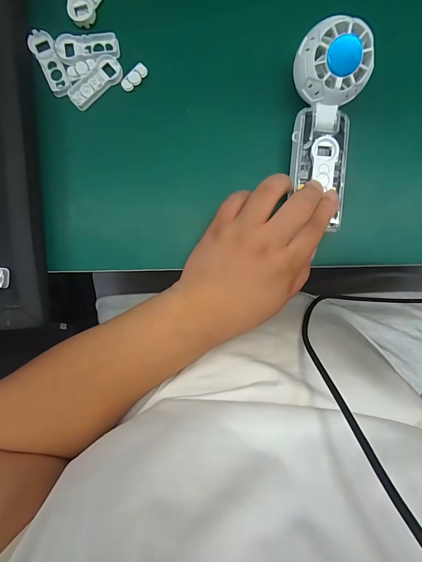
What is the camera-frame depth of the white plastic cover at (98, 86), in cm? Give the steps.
Edge pixels: (118, 61), (74, 105)
True size across the line of sight: about 5.8 cm
Apparent size = sqrt((118 - 74)^2 + (105 - 61)^2) = 62 px
Focal length: about 310 px
Distance = focal length * true size / apparent size = 310 * 5.8 / 62 = 29.0 cm
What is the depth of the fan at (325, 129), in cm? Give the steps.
Edge pixels: (369, 27), (326, 229)
True size across the line of sight: about 18.2 cm
Apparent size = sqrt((369 - 326)^2 + (229 - 27)^2) = 207 px
Distance = focal length * true size / apparent size = 310 * 18.2 / 207 = 27.3 cm
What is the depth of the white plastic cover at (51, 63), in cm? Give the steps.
Edge pixels: (32, 30), (66, 94)
True size across the line of sight: about 6.7 cm
Apparent size = sqrt((66 - 32)^2 + (94 - 30)^2) = 72 px
Distance = focal length * true size / apparent size = 310 * 6.7 / 72 = 28.8 cm
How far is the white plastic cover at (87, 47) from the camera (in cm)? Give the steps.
Edge pixels: (55, 50), (118, 42)
True size across the line of sight: about 5.8 cm
Apparent size = sqrt((118 - 55)^2 + (50 - 42)^2) = 64 px
Distance = focal length * true size / apparent size = 310 * 5.8 / 64 = 28.1 cm
